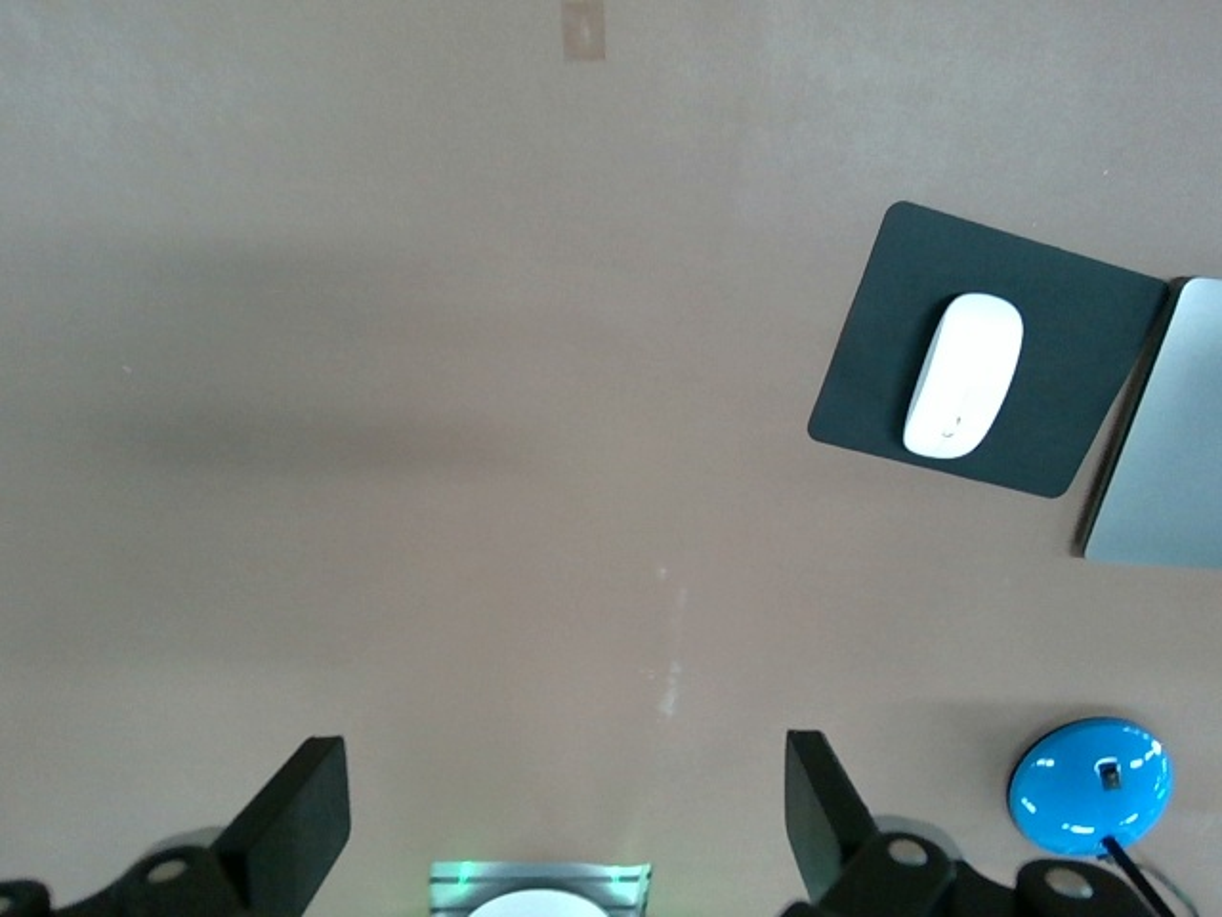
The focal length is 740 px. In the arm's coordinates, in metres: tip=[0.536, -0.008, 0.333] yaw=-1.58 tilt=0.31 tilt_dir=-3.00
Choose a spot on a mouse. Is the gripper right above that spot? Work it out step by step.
Mouse: at (969, 363)
Going straight down, the gripper lands at: (572, 358)
Gap right in the image: about 0.250 m
Gap up in the image: about -0.004 m
Image right, in the arm's axes = (cos(yaw), sin(yaw)) = (cos(-1.58), sin(-1.58)) = (-0.009, -1.000)
Image up, in the arm's axes = (-sin(yaw), cos(yaw)) = (1.000, -0.009)
Move = gap right * image right + gap up * image up = 0.250 * (-0.009, -1.000) + (-0.004) * (1.000, -0.009) = (-0.006, -0.250) m
New position = tip + move = (0.536, -0.008) + (-0.006, -0.250) = (0.530, -0.258) m
Distance to move = sqrt((-0.006)^2 + (-0.250)^2) = 0.250 m
Lined up (within 0.02 m)? 0.250 >= 0.02, so no
